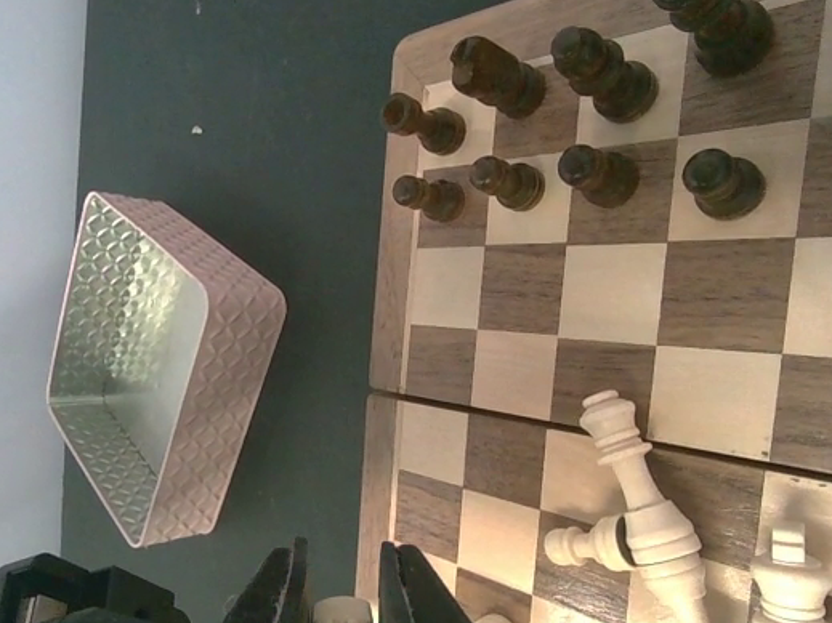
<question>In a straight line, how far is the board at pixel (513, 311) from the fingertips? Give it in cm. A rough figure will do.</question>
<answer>14 centimetres</answer>
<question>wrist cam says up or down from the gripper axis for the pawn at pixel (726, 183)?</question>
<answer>Up</answer>
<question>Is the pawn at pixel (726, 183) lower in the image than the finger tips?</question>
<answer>No</answer>
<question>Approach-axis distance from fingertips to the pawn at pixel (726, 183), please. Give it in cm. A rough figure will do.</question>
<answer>8 centimetres</answer>
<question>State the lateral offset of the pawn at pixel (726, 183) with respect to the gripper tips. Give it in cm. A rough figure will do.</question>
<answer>Right by 9 centimetres</answer>
